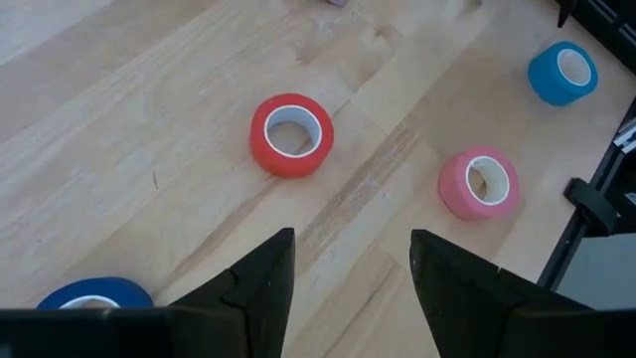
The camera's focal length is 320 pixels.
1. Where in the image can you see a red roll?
<290, 134>
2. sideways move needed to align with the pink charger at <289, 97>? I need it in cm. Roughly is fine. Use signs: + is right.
Can't see any pink charger
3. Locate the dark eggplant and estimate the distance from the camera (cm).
No dark eggplant in view
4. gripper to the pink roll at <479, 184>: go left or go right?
right
